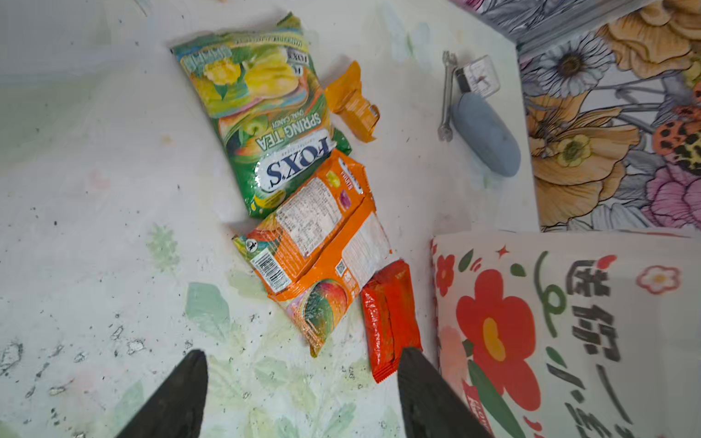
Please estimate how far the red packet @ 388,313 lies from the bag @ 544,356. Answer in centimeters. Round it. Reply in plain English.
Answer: Around 14 cm.
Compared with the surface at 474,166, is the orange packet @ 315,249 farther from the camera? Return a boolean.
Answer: False
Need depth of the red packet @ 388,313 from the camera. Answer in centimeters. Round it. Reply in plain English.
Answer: Looks like 35 cm.
